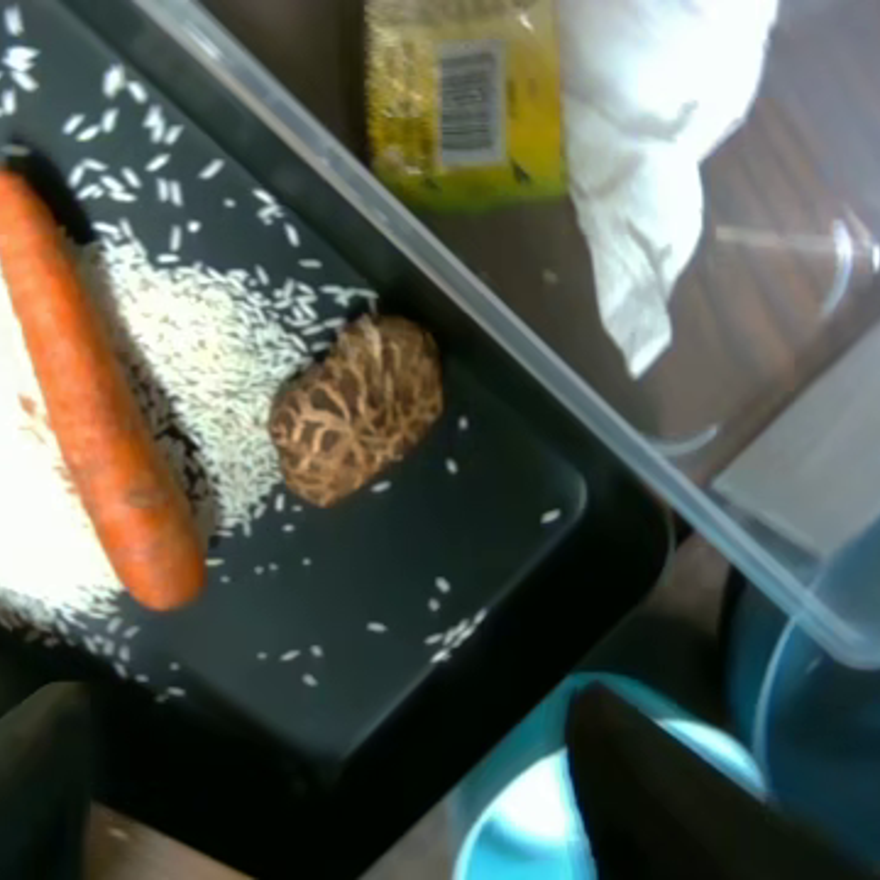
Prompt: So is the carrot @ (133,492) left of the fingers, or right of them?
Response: Should be left.

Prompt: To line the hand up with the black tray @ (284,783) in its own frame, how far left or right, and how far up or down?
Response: It's 1.7 centimetres to the left and 18.3 centimetres down in the gripper's frame.

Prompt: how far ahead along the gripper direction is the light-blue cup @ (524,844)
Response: 15.7 centimetres or so.

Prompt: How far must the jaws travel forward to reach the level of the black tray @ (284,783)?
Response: The black tray @ (284,783): 14.7 centimetres.

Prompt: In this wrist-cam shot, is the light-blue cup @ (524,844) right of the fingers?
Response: yes

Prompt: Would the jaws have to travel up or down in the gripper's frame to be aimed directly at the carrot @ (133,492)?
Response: In the end effector's frame, pointing straight at the carrot @ (133,492) requires the gripper to move down.

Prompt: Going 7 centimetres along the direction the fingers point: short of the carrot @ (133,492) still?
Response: yes

